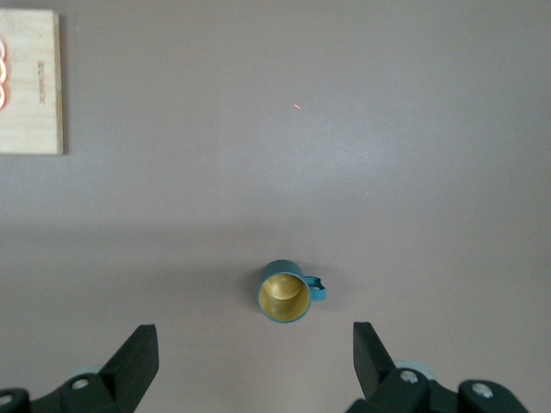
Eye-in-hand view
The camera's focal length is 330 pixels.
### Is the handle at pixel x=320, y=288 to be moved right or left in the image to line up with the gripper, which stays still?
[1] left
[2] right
[1] left

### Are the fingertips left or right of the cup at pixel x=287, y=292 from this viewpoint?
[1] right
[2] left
[2] left

